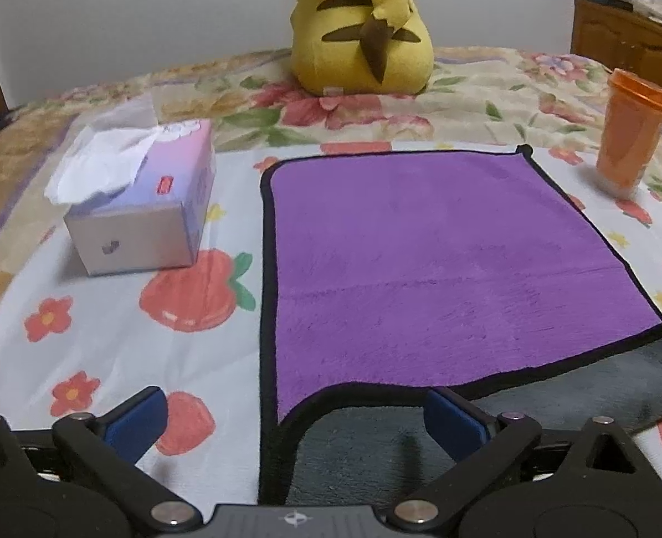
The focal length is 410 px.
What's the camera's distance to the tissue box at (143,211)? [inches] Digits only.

9.6

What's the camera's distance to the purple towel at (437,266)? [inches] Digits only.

10.8

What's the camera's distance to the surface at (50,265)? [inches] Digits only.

11.0

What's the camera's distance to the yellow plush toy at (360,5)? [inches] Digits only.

20.4

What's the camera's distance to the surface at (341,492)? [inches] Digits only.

5.5

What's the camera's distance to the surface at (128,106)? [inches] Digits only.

11.7

